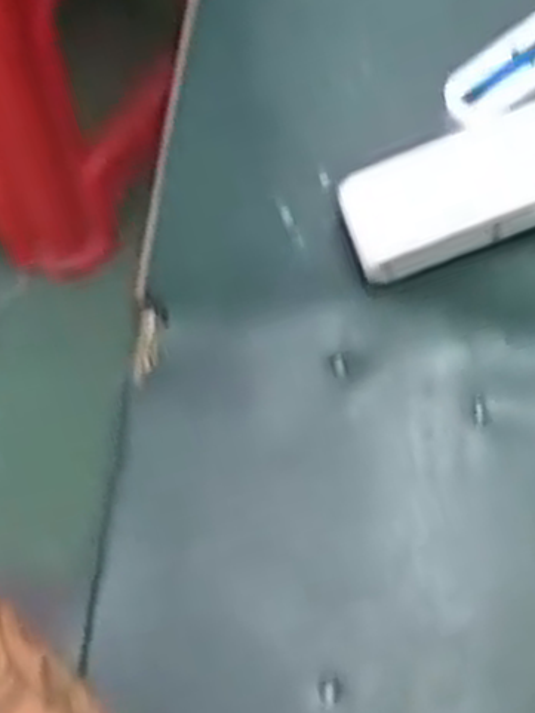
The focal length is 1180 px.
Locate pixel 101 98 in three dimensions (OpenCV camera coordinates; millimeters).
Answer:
(-161, -250, 1189)

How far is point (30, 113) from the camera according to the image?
1197mm

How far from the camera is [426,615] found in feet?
1.48

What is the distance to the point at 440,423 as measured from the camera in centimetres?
47.7

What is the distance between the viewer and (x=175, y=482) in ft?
1.53

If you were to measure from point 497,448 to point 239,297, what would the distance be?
12.3 centimetres

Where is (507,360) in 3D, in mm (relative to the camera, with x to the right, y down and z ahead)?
(99, 2, 482)

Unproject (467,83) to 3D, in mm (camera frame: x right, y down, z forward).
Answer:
(82, -111, 489)

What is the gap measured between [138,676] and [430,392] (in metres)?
0.16

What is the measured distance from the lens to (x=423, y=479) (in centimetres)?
47.1

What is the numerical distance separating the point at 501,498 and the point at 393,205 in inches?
4.97

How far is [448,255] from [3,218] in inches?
35.31

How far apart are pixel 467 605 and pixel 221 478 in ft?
0.36

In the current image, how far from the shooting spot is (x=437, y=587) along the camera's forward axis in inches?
17.87

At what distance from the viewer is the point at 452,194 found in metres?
0.48

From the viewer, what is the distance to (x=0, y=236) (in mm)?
1317

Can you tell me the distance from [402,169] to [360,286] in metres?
0.05

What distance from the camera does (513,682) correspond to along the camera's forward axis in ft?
1.43
